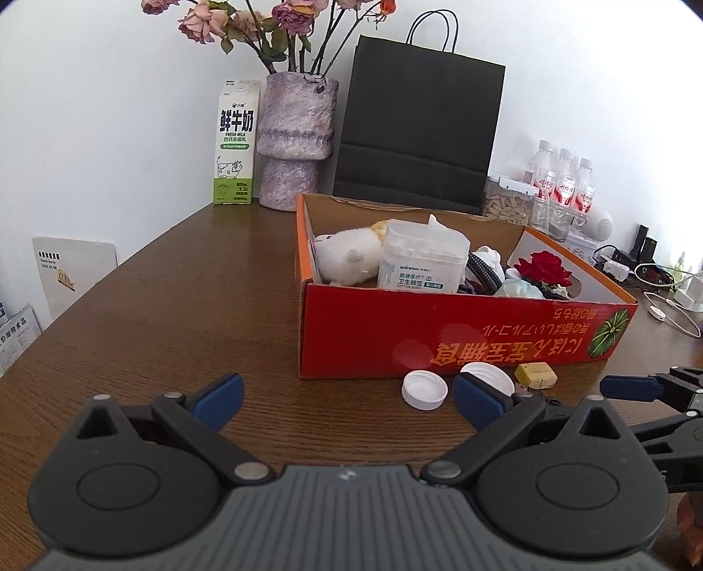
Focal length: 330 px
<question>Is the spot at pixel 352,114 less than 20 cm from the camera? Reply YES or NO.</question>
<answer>NO</answer>
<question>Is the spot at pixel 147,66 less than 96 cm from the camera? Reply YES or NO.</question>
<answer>YES</answer>
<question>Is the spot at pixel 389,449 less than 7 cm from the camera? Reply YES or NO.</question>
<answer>NO</answer>
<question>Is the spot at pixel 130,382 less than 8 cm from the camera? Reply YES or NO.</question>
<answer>NO</answer>
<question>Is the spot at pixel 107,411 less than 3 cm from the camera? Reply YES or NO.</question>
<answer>NO</answer>
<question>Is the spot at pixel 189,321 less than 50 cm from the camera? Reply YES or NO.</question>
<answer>YES</answer>
